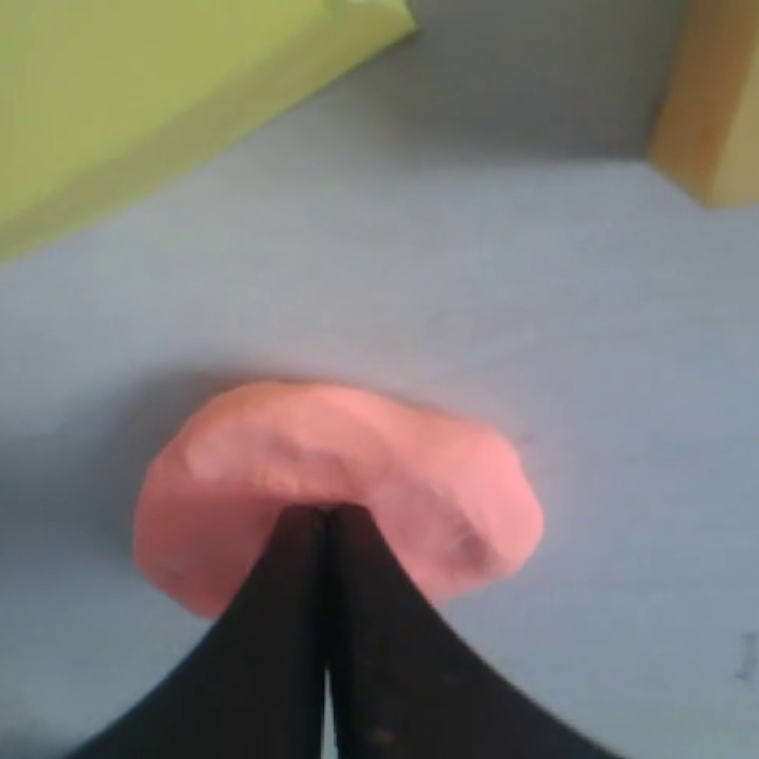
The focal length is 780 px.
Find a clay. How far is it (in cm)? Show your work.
Pixel: (441, 483)
Edge pixels: (139, 505), (528, 481)
Span in the image = √((528 - 139)² + (505 - 481)²) = 390 px
Real span ≈ 6.5 cm
Depth = focal length × real span / span in the image = 780 × 6.5 / 390 = 13.0 cm
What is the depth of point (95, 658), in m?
0.16
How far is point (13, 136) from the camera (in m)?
0.07
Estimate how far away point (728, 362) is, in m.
0.12
